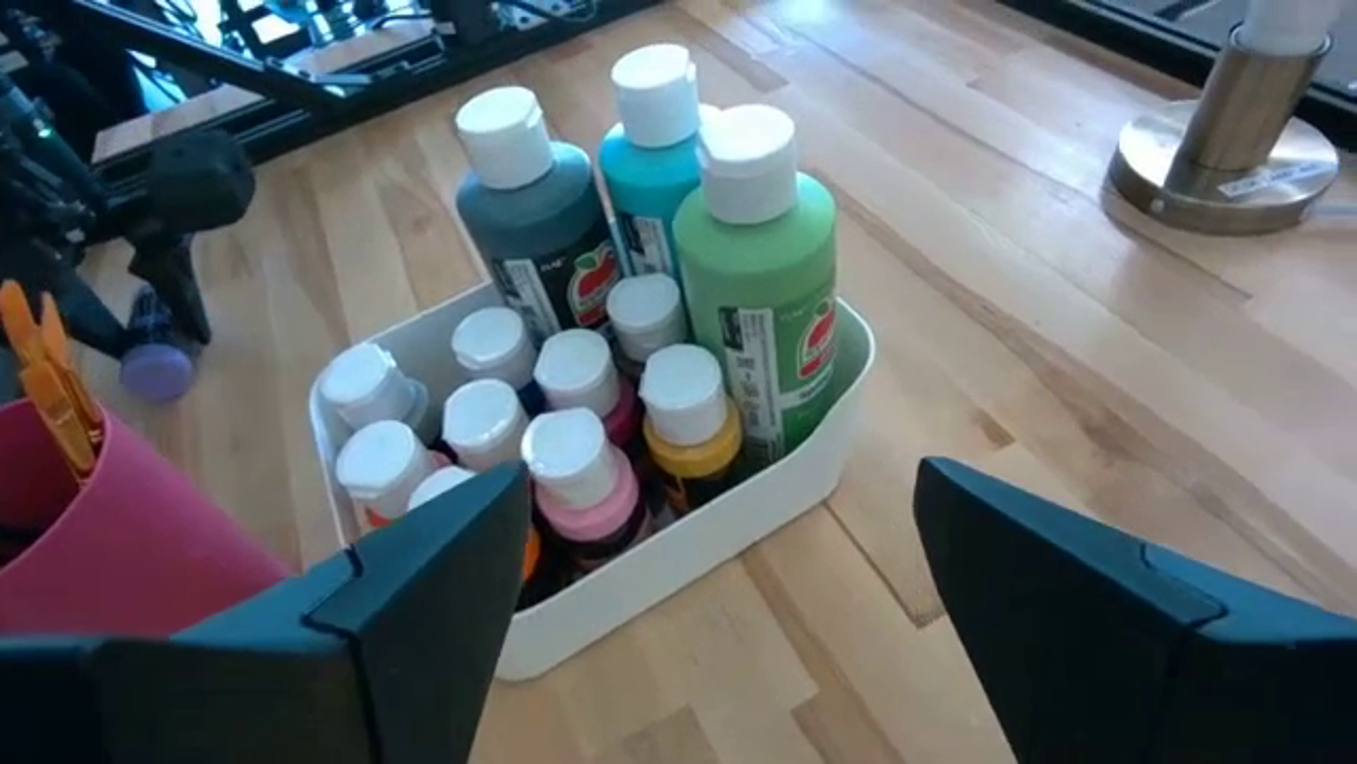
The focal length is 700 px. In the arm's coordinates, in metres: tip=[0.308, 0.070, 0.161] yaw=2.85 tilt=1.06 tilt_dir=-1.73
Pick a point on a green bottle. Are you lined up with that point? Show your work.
Green bottle: pixel (755, 219)
Where the gripper would land if lowered straight down: (819, 741)
Error right in the image ≈ 0.006 m (measured parallel to the ground, though from here the point appears left of the landing spot)
Error up in the image ≈ 0.103 m
Image right, in the arm's axes = (cos(yaw), sin(yaw)) = (cos(2.85), sin(2.85)) = (-0.958, 0.287)
Image up, in the arm's axes = (-sin(yaw), cos(yaw)) = (-0.287, -0.958)
Move = error right · image right + error up · image up = 0.006 · (-0.958, 0.287) + 0.103 · (-0.287, -0.958) = (-0.035, -0.097) m
New position = tip + move = (0.308, 0.070) + (-0.035, -0.097) = (0.273, -0.027) m
Distance to move = √((-0.035)² + (-0.097)²) = 0.103 m
Lined up (within 0.02 m)? 0.103 ≥ 0.02, so no
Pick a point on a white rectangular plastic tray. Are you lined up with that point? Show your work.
White rectangular plastic tray: pixel (554, 629)
Where the gripper would land if lowered straight down: (819, 741)
Error right in the image ≈ -0.087 m
Error up in the image ≈ 0.032 m
Image right, in the arm's axes = (cos(yaw), sin(yaw)) = (cos(2.85), sin(2.85)) = (-0.958, 0.287)
Image up, in the arm's axes = (-sin(yaw), cos(yaw)) = (-0.287, -0.958)
Move = error right · image right + error up · image up = -0.087 · (-0.958, 0.287) + 0.032 · (-0.287, -0.958) = (0.074, -0.056) m
New position = tip + move = (0.308, 0.070) + (0.074, -0.056) = (0.382, 0.014) m
Distance to move = √(0.074² + (-0.056)²) = 0.093 m
Lined up (within 0.02 m)? 0.093 ≥ 0.02, so no
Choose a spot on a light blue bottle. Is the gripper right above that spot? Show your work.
Light blue bottle: pixel (647, 151)
Where the gripper would land if lowered straight down: (819, 741)
Error right in the image ≈ -0.027 m
Error up in the image ≈ 0.150 m
Image right, in the arm's axes = (cos(yaw), sin(yaw)) = (cos(2.85), sin(2.85)) = (-0.958, 0.287)
Image up, in the arm's axes = (-sin(yaw), cos(yaw)) = (-0.287, -0.958)
Move = error right · image right + error up · image up = -0.027 · (-0.958, 0.287) + 0.150 · (-0.287, -0.958) = (-0.017, -0.151) m
New position = tip + move = (0.308, 0.070) + (-0.017, -0.151) = (0.291, -0.081) m
Distance to move = √((-0.017)² + (-0.151)²) = 0.152 m
Lined up (within 0.02 m)? 0.152 ≥ 0.02, so no
